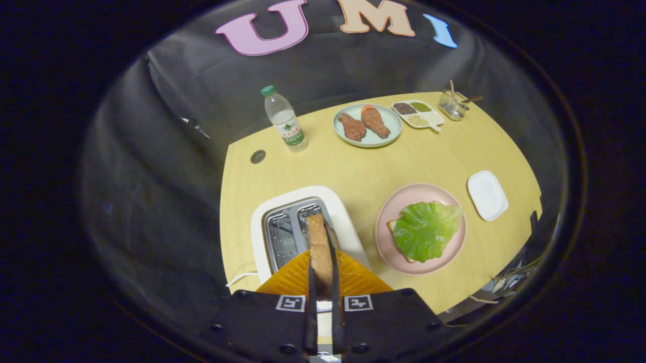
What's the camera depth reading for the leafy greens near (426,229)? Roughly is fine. 27 cm.
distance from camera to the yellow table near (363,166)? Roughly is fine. 40 cm.
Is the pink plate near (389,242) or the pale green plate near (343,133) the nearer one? The pink plate.
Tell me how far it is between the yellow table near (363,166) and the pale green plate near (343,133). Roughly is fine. 14 cm.
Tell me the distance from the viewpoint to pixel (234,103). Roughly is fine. 50 cm.
